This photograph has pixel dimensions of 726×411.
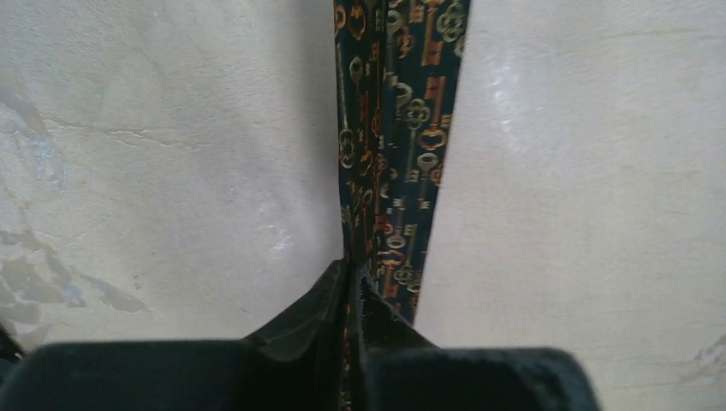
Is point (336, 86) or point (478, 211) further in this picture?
point (478, 211)

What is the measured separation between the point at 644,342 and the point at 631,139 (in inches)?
6.40

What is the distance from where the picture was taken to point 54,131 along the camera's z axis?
0.144 m

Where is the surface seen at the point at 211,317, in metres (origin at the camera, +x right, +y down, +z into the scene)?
(-0.084, 0.060, 0.198)

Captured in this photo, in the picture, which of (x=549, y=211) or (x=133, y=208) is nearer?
(x=133, y=208)

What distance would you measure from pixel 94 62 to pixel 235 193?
70mm

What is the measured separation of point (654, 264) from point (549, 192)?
0.096 m

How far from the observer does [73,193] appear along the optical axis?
0.157 metres

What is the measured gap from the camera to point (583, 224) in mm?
197

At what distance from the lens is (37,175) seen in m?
0.151

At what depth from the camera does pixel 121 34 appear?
0.429 ft

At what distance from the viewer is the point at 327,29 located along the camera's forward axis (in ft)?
0.451

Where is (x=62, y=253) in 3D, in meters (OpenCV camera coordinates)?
(-0.142, 0.022, 0.170)

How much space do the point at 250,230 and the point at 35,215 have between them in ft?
0.299

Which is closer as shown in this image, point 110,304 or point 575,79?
point 575,79

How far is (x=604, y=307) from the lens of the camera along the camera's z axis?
0.231 meters

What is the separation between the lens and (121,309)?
18.9cm
